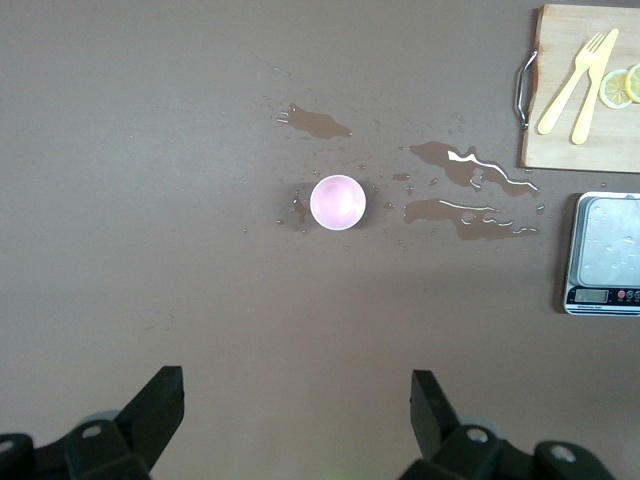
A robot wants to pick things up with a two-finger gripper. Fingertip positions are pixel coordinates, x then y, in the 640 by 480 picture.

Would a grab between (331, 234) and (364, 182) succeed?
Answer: Yes

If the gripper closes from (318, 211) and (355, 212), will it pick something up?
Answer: No

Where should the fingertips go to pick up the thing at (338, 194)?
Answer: [[335, 231], [347, 172]]

